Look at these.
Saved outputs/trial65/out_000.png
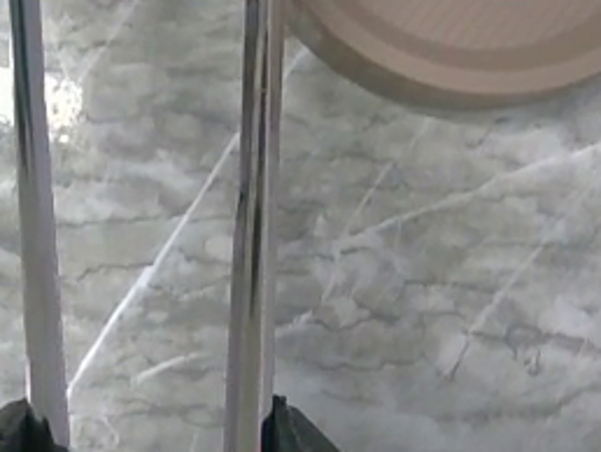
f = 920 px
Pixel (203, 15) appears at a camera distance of 8.9 in.
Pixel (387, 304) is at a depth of 9.0 in.
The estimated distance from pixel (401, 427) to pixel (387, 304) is 1.2 in.
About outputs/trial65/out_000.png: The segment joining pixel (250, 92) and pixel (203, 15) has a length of 0.9 in.
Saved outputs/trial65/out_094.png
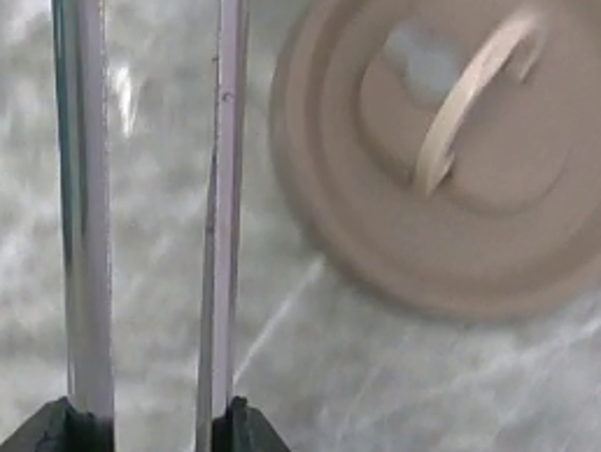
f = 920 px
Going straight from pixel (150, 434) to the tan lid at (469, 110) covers 5.1 in.
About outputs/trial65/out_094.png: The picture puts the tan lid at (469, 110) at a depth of 10.7 in.
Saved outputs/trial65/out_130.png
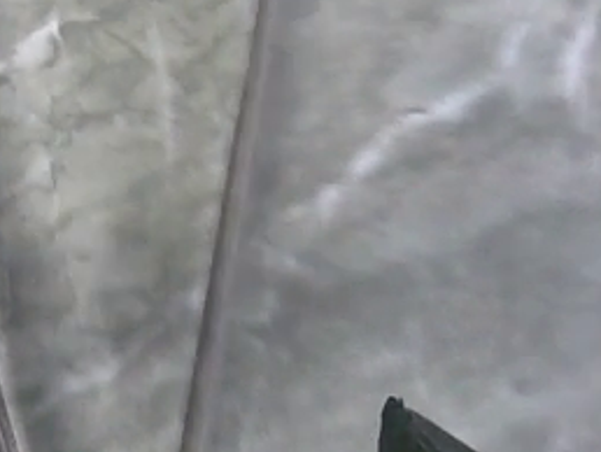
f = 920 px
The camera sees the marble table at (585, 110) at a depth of 8.9 in.
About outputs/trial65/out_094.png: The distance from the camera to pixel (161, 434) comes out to 10.2 in.
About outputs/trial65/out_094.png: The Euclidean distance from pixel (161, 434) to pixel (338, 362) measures 2.2 in.
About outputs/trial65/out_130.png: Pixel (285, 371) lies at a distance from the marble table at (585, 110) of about 3.6 in.
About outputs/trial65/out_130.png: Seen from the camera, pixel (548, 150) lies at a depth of 8.8 in.
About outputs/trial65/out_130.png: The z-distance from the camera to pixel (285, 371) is 8.4 in.
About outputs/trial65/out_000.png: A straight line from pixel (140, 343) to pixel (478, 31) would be 4.2 in long.
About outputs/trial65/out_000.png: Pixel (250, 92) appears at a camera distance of 8.9 in.
